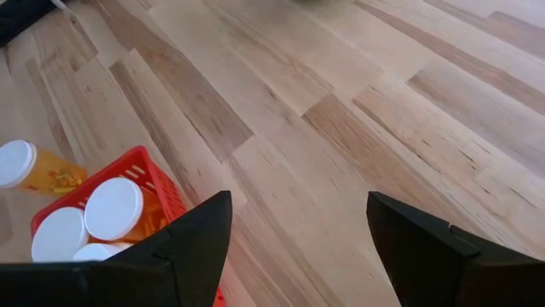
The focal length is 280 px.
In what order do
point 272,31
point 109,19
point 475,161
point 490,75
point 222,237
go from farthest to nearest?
point 109,19 > point 272,31 > point 490,75 > point 475,161 > point 222,237

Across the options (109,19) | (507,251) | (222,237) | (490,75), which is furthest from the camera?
(109,19)

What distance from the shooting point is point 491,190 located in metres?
0.203

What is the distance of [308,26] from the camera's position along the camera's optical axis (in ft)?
1.012

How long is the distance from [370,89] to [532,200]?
148 millimetres

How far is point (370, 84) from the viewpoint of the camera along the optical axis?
10.30 inches

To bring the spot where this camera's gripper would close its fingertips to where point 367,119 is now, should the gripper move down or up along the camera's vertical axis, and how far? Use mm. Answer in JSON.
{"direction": "up", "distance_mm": 49}

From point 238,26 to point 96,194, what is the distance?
9.64 inches

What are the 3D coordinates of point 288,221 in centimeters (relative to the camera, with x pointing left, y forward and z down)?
(-0.9, 23.2, 5.7)

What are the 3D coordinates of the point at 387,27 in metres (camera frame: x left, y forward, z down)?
(-0.113, 0.281, -0.129)

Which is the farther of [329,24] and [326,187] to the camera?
[329,24]

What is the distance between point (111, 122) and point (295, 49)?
0.764 ft

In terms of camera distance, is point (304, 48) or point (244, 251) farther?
point (304, 48)

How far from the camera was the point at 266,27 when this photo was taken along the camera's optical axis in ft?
1.063

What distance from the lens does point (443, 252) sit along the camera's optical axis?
6.4 centimetres

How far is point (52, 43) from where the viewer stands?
0.425 metres

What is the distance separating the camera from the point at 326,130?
0.835 feet

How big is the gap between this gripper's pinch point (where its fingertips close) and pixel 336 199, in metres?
0.127

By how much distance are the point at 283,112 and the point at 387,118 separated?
9.6 cm

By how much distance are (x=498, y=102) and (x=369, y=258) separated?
16.7 cm

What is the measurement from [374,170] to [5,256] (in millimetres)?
384

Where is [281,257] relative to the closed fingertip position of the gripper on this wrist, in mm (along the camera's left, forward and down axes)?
(8, 112, 65)

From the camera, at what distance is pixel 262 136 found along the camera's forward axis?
0.269 m

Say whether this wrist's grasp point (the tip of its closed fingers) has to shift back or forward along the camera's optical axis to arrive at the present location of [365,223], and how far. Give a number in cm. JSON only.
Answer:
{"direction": "forward", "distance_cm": 10.7}

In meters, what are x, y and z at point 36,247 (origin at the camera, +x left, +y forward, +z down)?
(0.178, 0.201, 0.069)

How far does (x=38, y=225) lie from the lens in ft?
0.729

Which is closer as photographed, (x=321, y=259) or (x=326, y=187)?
(x=321, y=259)
